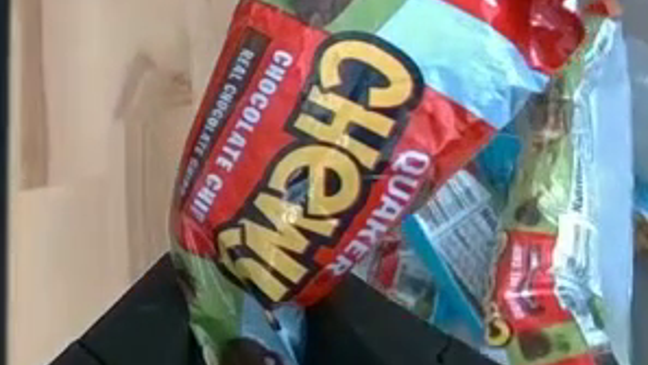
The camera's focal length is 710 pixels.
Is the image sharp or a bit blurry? The image is a bit blurry and lacks fine detail.
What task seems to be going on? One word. Grasping
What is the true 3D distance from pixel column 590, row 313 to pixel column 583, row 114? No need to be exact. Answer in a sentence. The real-world distance between pixel column 590, row 313 and pixel column 583, row 114 is approximately 57 mm.
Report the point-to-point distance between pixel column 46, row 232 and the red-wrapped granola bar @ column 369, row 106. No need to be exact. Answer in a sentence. Measured in 3D, the distance from pixel column 46, row 232 to the red-wrapped granola bar @ column 369, row 106 is 265 mm.
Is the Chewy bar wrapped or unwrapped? The Chewy bar is still in its wrapper.
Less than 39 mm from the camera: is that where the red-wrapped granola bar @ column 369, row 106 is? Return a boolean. false
